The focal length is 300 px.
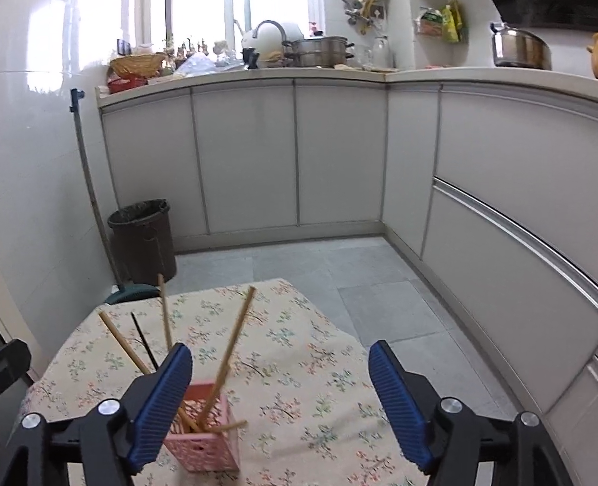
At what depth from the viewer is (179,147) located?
1096 millimetres

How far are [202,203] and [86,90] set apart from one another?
2.376ft

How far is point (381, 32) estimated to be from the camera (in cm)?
141.0

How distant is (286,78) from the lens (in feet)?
3.447

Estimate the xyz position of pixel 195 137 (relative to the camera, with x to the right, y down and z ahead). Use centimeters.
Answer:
(-41.0, -43.5, 109.4)

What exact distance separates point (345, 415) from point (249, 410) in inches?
5.18

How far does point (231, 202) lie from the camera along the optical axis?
1.249 m

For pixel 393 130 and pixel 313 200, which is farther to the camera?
pixel 313 200

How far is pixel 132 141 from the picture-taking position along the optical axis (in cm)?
103.9

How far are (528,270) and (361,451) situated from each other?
56.4 centimetres

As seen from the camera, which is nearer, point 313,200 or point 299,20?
point 313,200

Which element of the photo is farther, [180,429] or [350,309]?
[350,309]

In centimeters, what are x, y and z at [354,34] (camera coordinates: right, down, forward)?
(35.2, -127.1, 144.4)

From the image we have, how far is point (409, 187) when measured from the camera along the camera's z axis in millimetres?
1101

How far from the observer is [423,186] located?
1002 mm

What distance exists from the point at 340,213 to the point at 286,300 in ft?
2.818

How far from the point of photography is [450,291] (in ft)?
2.900

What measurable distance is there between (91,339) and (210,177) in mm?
863

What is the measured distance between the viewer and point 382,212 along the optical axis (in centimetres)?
139.3

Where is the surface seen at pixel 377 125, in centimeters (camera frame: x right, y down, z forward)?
(34.4, -51.7, 119.5)

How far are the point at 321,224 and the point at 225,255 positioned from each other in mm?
460

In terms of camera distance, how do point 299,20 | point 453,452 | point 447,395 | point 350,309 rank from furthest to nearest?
point 299,20 > point 350,309 > point 447,395 > point 453,452

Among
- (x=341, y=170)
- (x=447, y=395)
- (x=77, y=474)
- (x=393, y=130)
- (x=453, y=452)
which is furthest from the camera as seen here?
(x=341, y=170)
